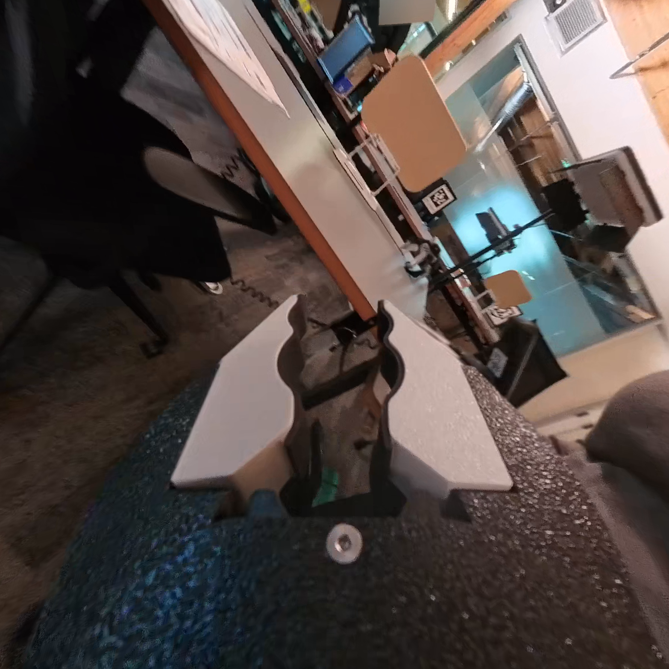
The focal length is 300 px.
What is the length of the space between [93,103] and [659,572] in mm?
1069

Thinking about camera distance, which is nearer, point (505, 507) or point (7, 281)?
point (505, 507)

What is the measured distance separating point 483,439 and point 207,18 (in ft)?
2.902

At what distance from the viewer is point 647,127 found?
310.0cm

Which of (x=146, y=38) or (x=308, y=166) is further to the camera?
(x=146, y=38)

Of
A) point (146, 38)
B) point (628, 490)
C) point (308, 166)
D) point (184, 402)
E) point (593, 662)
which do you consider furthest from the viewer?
point (146, 38)

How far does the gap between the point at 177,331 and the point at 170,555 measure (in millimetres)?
1244

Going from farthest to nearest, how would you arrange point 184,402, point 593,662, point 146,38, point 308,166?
point 146,38
point 308,166
point 184,402
point 593,662

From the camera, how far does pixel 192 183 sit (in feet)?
1.557

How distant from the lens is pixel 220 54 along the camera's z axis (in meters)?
0.562

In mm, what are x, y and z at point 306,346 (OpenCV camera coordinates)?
(-157, 69, 1772)

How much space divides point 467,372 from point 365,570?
0.062 meters

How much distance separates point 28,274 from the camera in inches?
34.53

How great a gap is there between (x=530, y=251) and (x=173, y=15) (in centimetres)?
454.6

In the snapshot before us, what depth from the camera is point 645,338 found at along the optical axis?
388.6 cm

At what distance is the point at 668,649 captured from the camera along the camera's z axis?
0.118 meters

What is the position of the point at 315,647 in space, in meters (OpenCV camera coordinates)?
(-0.002, 0.041, 0.040)

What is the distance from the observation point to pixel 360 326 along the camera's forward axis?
599mm

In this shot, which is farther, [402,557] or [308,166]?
[308,166]

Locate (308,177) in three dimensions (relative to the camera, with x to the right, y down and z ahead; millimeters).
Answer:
(-53, -332, 638)

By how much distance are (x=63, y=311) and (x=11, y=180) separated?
57.9 cm

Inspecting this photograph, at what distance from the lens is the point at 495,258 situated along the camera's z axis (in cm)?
415.3

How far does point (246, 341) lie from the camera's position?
0.105m
